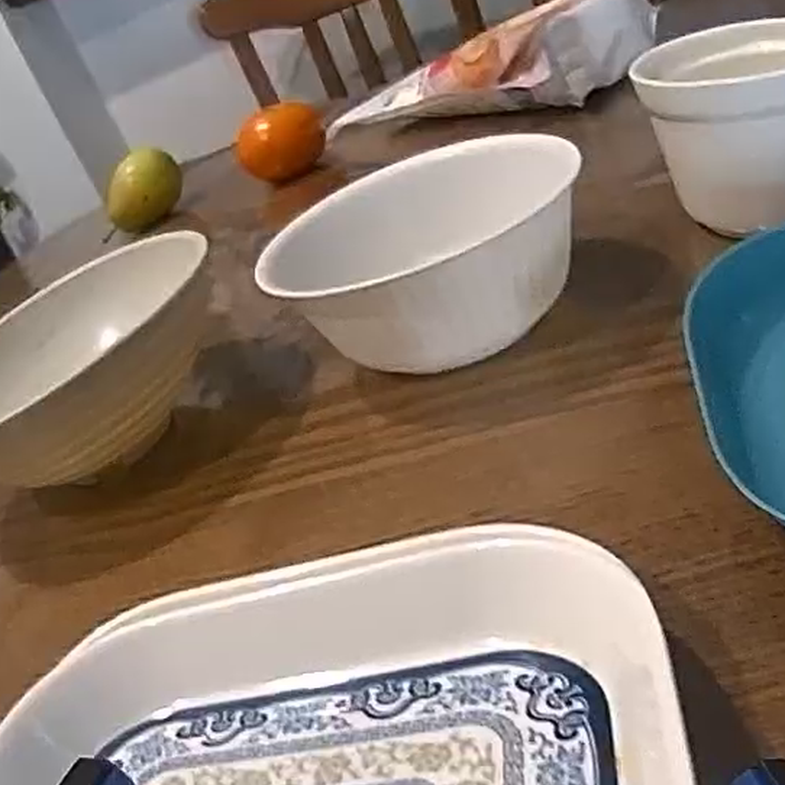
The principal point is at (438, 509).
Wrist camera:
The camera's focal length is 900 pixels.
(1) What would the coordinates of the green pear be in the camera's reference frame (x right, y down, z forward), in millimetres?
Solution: (-209, -253, 597)
